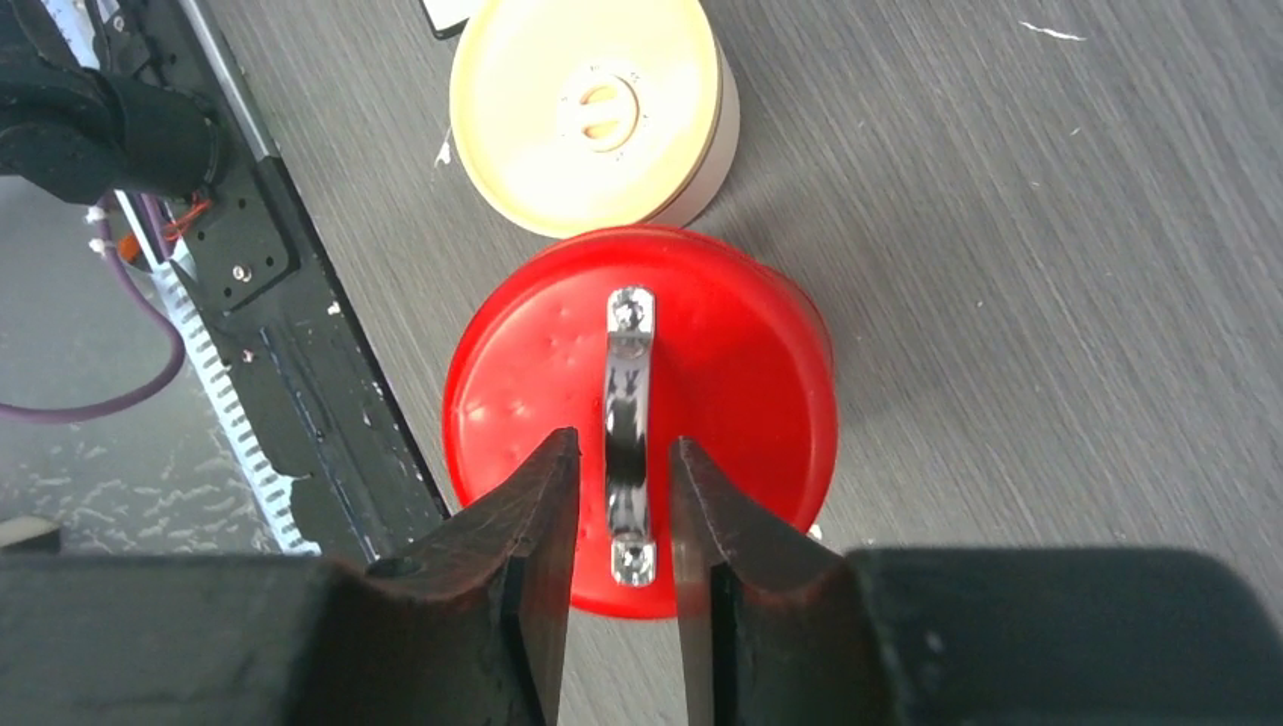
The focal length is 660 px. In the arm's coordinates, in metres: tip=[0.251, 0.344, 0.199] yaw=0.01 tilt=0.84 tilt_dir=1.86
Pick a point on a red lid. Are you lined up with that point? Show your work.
Red lid: pixel (742, 359)
Where the gripper would land if it went straight down: (620, 450)
Gap right in the picture ≈ 0.025 m
Gap up in the picture ≈ 0.021 m
Picture right, in the arm's axes = (cos(yaw), sin(yaw)) = (cos(0.01), sin(0.01)) = (1.000, 0.010)
Picture up, in the arm's axes = (-sin(yaw), cos(yaw)) = (-0.010, 1.000)
Move = gap right · picture right + gap up · picture up = 0.025 · (1.000, 0.010) + 0.021 · (-0.010, 1.000) = (0.025, 0.021) m
Target = tip + move = (0.251, 0.344) + (0.025, 0.021) = (0.276, 0.365) m
Length of the move = √(0.025² + 0.021²) = 0.033 m
Lined up (within 0.02 m)? 0.033 ≥ 0.02, so no
